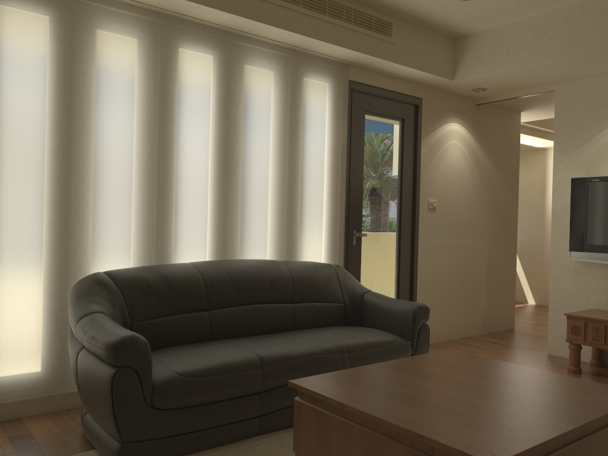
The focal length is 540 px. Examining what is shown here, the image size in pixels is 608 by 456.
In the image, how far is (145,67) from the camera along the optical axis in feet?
11.9

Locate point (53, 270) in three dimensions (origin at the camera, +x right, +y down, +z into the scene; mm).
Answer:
(-1517, 254, 3300)

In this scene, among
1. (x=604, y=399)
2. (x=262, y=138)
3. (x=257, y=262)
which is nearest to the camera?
(x=604, y=399)

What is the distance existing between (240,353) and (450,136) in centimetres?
366

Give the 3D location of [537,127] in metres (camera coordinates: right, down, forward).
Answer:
(3.21, -1.38, 7.46)

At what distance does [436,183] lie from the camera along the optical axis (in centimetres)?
557

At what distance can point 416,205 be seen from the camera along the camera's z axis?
5.37m

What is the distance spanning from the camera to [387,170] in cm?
520

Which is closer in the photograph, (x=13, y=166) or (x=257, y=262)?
(x=13, y=166)

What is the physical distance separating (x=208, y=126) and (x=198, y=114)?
0.11 metres

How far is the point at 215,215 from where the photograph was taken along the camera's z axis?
3978 mm

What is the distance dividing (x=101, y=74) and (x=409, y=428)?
2.81m

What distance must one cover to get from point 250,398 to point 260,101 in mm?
2266

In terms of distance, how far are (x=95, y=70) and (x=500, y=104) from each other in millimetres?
4460

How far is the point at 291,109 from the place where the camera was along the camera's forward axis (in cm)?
438

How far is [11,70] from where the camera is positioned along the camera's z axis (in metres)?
3.14

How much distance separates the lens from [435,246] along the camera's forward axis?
5582 mm

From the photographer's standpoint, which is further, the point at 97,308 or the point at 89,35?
the point at 89,35

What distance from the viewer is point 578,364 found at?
4.54 meters

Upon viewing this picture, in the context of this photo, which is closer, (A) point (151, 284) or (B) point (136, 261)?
(A) point (151, 284)

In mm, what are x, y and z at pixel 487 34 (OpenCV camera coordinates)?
(1664, -1752, 4936)

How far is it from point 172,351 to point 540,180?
739cm

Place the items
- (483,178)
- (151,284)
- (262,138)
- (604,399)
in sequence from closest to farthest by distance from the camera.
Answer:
(604,399) < (151,284) < (262,138) < (483,178)
